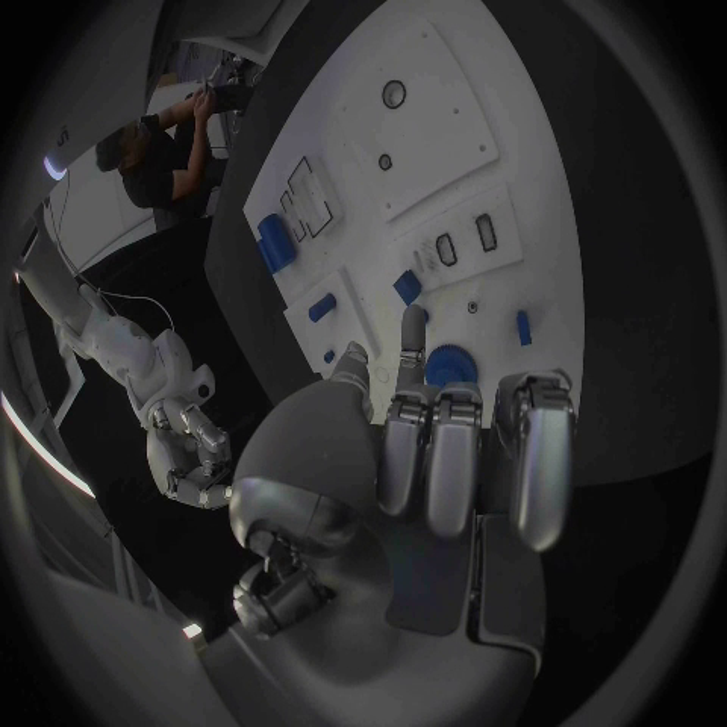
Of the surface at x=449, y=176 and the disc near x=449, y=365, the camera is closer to the surface at x=449, y=176.
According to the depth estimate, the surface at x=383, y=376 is 29.3 centimetres from the camera.
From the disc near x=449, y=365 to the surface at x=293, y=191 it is 23.8 centimetres.
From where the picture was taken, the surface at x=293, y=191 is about 20.1 centimetres away.
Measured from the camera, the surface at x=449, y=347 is 21.2 centimetres away.
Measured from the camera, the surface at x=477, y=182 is 12.7 centimetres away.
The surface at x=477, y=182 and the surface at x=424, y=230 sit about 5.8 centimetres from each other.
